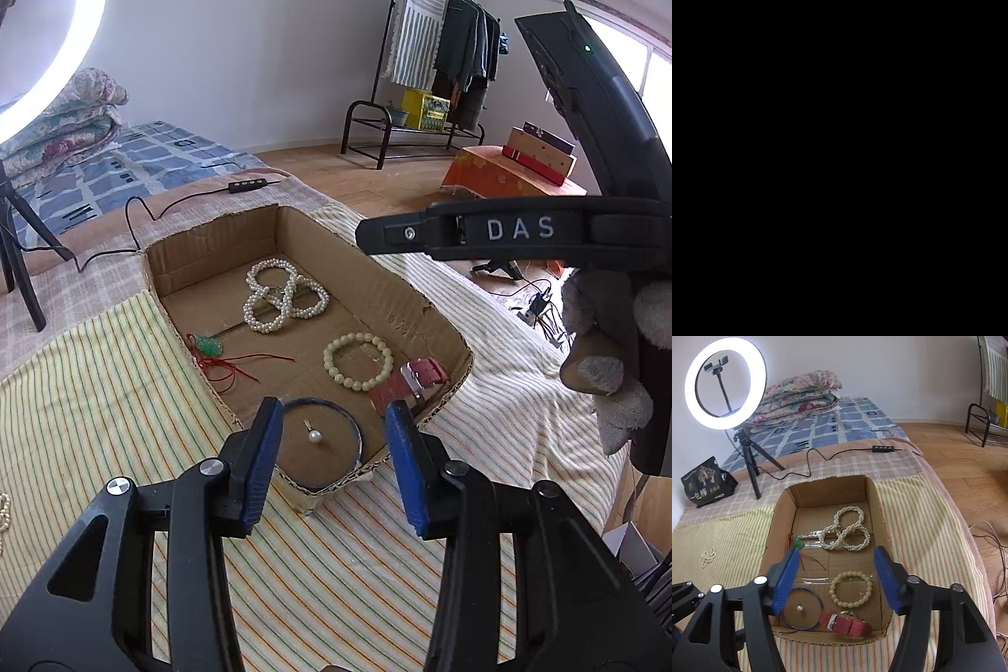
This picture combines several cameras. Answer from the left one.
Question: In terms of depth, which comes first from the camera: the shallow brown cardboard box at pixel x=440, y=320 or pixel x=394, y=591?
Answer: Pixel x=394, y=591

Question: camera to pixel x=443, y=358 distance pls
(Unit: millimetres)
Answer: 247 millimetres

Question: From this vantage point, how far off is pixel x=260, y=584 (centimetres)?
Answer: 14.7 centimetres

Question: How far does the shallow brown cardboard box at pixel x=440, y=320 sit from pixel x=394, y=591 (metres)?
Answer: 0.202 metres

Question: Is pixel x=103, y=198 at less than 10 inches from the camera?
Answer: Nope

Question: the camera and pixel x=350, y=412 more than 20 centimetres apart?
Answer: Yep

